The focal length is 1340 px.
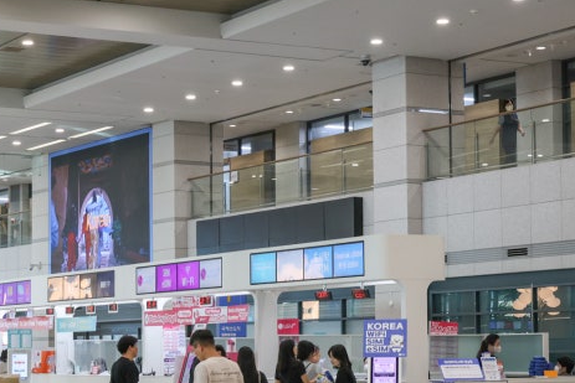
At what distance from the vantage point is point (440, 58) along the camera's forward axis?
25201 millimetres

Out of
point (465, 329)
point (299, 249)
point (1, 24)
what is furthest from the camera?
point (465, 329)

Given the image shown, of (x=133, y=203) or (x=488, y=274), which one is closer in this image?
(x=488, y=274)

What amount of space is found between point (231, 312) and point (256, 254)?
4.32 feet

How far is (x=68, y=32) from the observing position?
21.8 m

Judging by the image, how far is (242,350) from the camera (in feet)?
44.9

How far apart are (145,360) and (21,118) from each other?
445 inches

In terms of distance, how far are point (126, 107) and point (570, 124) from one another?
10651 mm

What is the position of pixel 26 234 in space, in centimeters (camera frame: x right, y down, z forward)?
(-744, 124, 3820)

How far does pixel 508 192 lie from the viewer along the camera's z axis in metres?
23.4

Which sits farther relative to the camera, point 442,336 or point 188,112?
point 188,112

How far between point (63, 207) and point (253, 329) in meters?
18.0

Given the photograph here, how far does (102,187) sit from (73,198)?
48.5 inches

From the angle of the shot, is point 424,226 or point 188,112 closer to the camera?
point 424,226

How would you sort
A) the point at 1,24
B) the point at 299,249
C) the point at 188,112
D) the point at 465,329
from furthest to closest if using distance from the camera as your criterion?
1. the point at 188,112
2. the point at 465,329
3. the point at 1,24
4. the point at 299,249

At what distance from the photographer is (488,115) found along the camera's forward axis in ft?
80.4

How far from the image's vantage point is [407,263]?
1500cm

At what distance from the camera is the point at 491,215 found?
23.8m

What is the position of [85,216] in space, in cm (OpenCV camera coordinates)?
(-509, 62, 3367)

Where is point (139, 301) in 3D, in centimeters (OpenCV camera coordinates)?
(-231, 173, 2094)

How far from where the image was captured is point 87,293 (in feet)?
72.2

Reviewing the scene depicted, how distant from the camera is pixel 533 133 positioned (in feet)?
75.6

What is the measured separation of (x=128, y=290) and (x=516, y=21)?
7732mm
